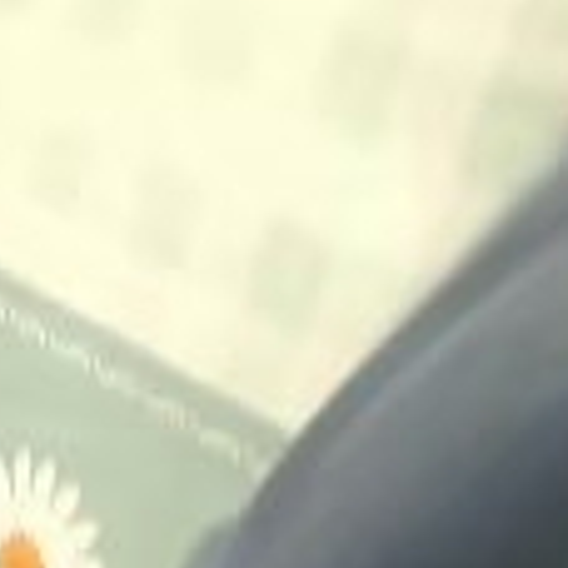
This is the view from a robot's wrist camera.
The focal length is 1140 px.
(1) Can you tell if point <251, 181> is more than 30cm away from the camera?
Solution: Yes.
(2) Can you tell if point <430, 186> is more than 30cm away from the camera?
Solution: Yes.
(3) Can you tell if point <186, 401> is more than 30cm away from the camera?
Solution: Yes.
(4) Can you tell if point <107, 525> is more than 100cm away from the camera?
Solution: No.
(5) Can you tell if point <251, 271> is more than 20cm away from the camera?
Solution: Yes.
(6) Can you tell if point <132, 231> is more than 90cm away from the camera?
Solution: No.
